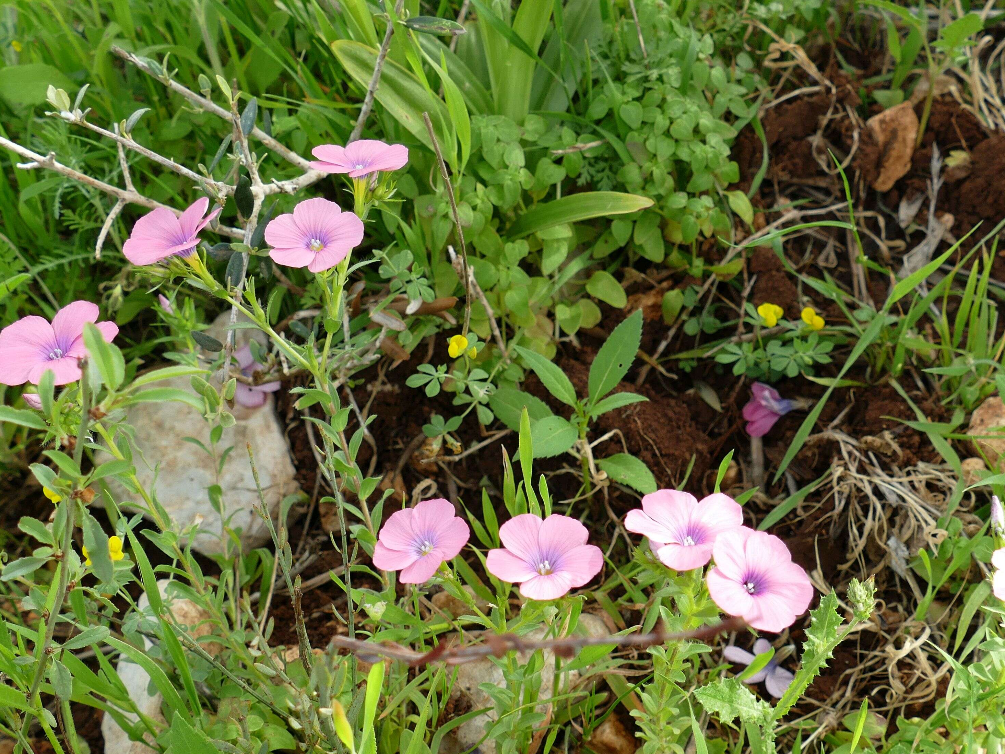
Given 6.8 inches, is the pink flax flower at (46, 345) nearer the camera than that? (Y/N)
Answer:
N.
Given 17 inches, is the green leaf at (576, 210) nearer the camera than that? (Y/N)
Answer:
Y.
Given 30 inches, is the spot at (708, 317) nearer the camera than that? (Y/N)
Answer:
Y.
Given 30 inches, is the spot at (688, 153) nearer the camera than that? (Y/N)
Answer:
Y.
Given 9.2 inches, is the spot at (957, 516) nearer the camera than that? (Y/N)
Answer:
N.
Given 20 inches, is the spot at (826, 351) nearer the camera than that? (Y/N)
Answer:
Y.
